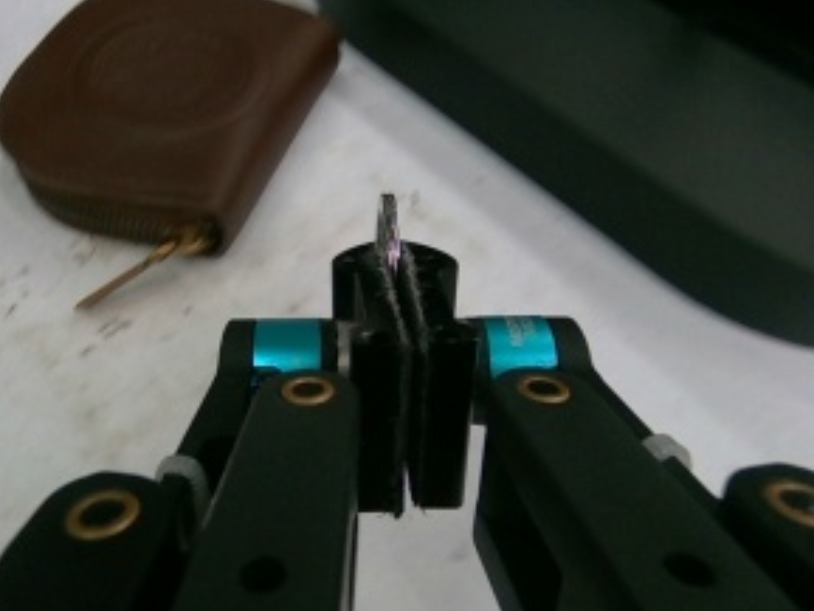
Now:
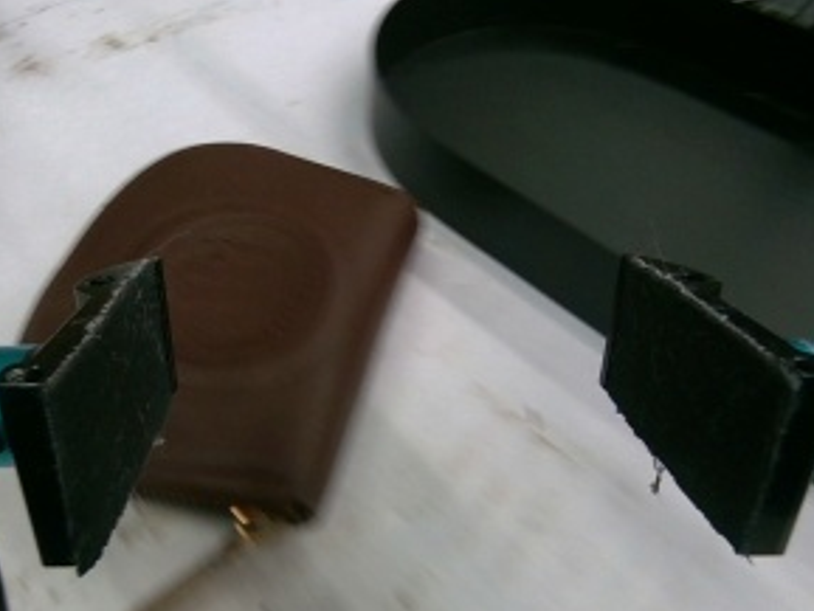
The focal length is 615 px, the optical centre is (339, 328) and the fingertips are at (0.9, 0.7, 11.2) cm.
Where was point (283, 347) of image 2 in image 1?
[208, 115]
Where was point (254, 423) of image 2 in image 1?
[181, 163]
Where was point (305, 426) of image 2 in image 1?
[223, 170]
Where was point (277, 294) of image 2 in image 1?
[207, 80]
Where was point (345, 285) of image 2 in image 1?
[262, 78]
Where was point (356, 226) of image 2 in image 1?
[277, 38]
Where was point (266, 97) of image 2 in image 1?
out of view
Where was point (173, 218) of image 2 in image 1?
[126, 21]
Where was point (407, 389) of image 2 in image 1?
[312, 175]
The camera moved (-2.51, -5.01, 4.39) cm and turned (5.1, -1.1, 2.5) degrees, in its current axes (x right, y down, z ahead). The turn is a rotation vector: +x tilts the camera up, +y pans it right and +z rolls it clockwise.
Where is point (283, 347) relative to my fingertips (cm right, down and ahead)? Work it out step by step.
Match in image 1: (208, 115)
Lens distortion: small
With the camera's turn undone = (208, 115) rotated by (-5.1, 1.1, -2.5) degrees = (216, 181)
Disparity in y = 181 − 347 = -166 px
Pixels from centre = 181 − 328 = -147 px
Depth = (focal length × move down − pixels from centre × move ahead) / disparity = (615 × (-5.01) − (-147) × 4.39) / (-166) = (-3081.15 − (-645.33)) / (-166) = -2435.82 / (-166) = 14.7 cm
Right of the camera = (x − centre x) × depth / focal length = (283 − 339) × 14.7 / 615 = -1.3 cm
Down from the camera = (y − centre y) × depth / focal length = (347 − 328) × 14.7 / 615 = 0.5 cm
Offset = (right, down, depth) − fingertips = (-1.3, 0.5, 14.7) − (0.9, 0.7, 11.2) = (-2.2, -0.2, 3.5) cm
Is that point where the fingertips would close? no
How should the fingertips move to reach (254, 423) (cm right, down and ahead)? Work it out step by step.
Match in image 1: (181, 163)
Lens distortion: small
With the camera's turn undone = (181, 163) rotated by (-5.1, 1.1, -2.5) degrees = (191, 228)
Disparity in y = 228 − 423 = -195 px
Pixels from centre = 228 − 328 = -100 px
Depth = (focal length × move down − pixels from centre × move ahead) / disparity = (615 × (-5.01) − (-100) × 4.39) / (-195) = (-3081.15 − (-439)) / (-195) = -2642.15 / (-195) = 13.5 cm
Right of the camera = (x − centre x) × depth / focal length = (254 − 339) × 13.5 / 615 = -1.9 cm
Down from the camera = (y − centre y) × depth / focal length = (423 − 328) × 13.5 / 615 = 2.1 cm
Offset = (right, down, depth) − fingertips = (-1.9, 2.1, 13.5) − (0.9, 0.7, 11.2) = (-2.8, 1.4, 2.3) cm
Is that point where the fingertips would close? no
